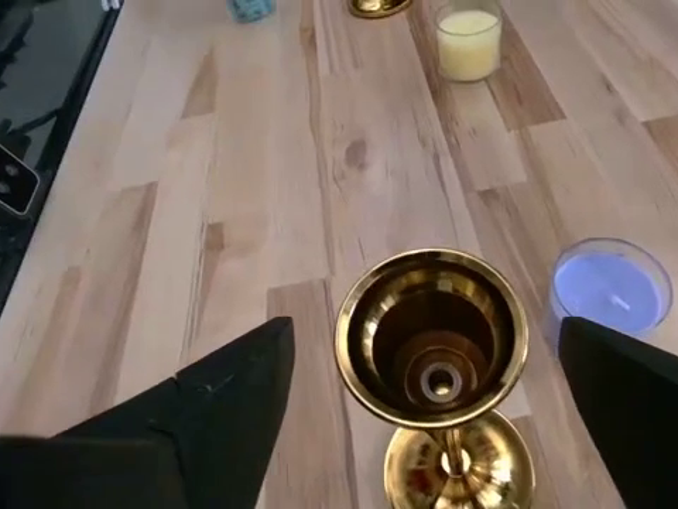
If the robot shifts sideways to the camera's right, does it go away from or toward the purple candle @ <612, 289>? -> toward
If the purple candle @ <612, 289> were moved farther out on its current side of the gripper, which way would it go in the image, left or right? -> right
